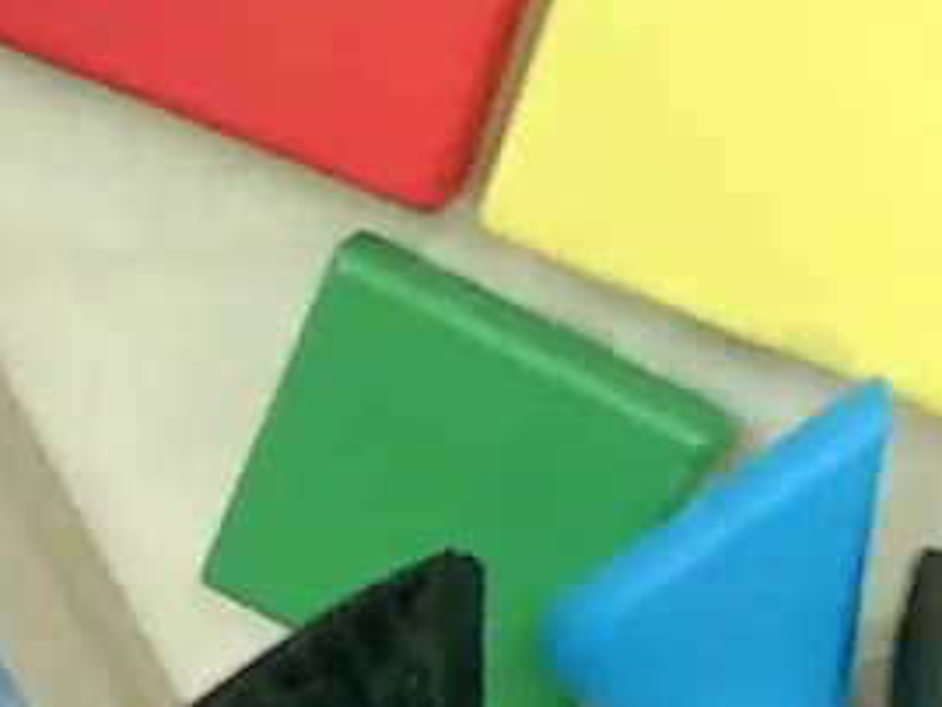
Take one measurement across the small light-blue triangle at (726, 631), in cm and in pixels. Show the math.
Physical span ≈ 2.3 cm
Opposite edges: (553, 606), (851, 649)
Span in pixels = √((851 − 553)² + (649 − 606)²) = 301 px
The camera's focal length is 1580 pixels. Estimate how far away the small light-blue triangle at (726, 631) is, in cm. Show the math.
Distance = focal length × physical span ÷ span in pixels = 1580 × 2.3 ÷ 301 = 12.1 cm
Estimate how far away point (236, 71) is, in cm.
12.6
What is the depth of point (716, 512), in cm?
11.5
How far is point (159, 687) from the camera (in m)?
0.15
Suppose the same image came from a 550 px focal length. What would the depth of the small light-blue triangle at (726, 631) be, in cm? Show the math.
Distance = focal length × physical span ÷ span in pixels = 550 × 2.3 ÷ 301 = 4.2 cm
